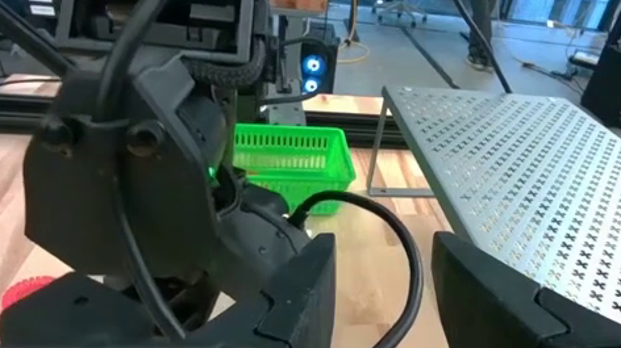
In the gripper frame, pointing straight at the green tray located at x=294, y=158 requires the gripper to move down.
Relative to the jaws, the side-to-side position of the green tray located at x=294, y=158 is 0.08 meters left.
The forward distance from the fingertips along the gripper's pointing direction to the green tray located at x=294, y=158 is 0.41 meters.
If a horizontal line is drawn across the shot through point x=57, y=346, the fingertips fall above it.
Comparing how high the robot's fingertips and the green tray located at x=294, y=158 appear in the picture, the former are lower.
